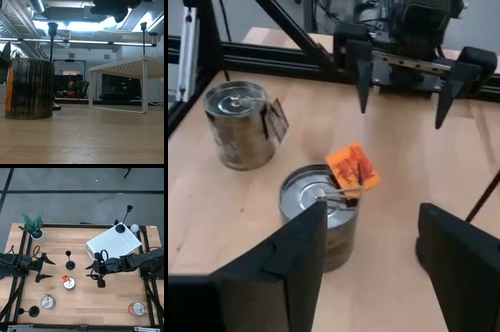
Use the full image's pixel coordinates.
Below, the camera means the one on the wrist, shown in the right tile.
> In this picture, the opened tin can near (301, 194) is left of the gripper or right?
left
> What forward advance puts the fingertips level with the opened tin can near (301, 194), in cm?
15.0 cm
